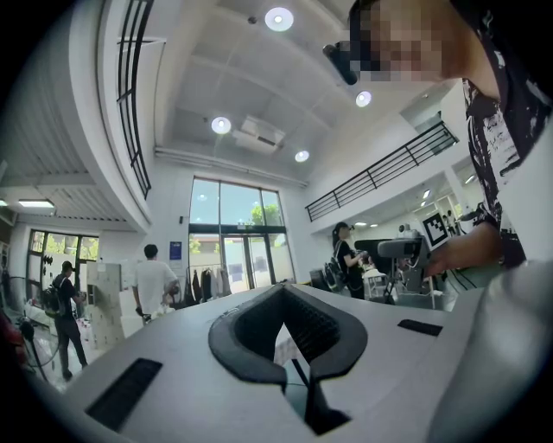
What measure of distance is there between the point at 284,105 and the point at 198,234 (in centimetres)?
520.5

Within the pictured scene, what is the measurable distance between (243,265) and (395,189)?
222.24 inches

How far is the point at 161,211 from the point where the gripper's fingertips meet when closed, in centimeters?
436.1

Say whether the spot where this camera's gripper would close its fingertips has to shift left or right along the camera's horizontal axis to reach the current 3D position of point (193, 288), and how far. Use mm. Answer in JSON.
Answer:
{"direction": "left", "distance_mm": 2097}

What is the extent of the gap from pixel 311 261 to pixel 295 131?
565.3 centimetres

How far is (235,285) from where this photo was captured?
3.69 m

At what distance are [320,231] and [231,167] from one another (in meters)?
4.82

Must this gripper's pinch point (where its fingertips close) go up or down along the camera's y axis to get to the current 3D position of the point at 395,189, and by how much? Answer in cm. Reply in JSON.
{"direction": "up", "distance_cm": 105.8}

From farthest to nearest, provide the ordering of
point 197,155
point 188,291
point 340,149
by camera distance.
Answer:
point 340,149
point 197,155
point 188,291

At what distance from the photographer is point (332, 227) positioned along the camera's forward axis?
5.64 metres

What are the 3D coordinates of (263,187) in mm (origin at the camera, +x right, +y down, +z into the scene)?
(-741, -1486, 5735)

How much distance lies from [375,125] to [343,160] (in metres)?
1.96

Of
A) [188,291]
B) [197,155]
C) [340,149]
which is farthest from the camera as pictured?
[340,149]

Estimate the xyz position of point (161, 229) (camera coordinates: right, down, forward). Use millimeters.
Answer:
(-3163, 249, 2788)

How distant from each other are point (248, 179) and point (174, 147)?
10.164 ft

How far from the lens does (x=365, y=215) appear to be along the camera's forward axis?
4766mm

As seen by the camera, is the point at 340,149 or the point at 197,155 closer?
the point at 197,155

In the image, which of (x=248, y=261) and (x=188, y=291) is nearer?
(x=188, y=291)

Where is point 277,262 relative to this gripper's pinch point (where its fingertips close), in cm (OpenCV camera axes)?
(-7.8, 156.6, 476.1)

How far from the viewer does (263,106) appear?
3652mm

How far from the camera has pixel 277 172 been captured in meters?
5.91

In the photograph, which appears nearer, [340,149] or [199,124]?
[199,124]

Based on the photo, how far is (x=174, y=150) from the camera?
3171mm

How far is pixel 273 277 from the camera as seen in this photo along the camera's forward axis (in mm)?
4522

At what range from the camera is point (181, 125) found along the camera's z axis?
10.836 ft

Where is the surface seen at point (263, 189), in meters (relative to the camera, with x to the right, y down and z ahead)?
(-0.753, -1.431, 5.837)

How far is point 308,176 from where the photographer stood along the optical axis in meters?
6.52
